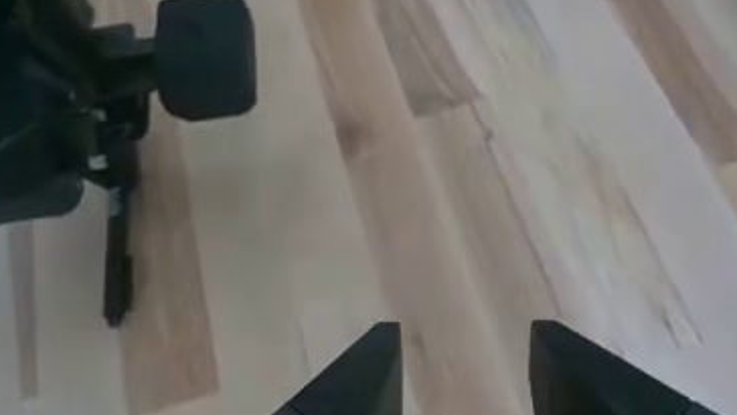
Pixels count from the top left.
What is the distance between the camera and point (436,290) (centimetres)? 31.5 centimetres.
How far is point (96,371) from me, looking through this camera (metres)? 0.327 metres.
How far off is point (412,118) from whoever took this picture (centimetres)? 36.5 centimetres.
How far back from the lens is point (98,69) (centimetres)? 27.5 centimetres.
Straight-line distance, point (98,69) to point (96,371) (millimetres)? 148 millimetres.
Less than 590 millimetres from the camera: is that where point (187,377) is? Yes.
